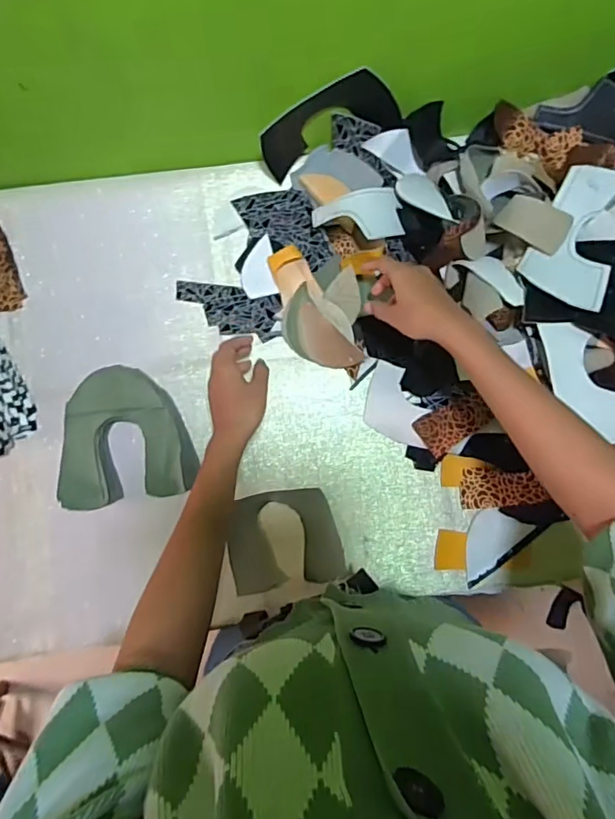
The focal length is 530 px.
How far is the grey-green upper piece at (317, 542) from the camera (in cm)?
66.7
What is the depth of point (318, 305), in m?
0.66
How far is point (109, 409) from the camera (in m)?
0.63
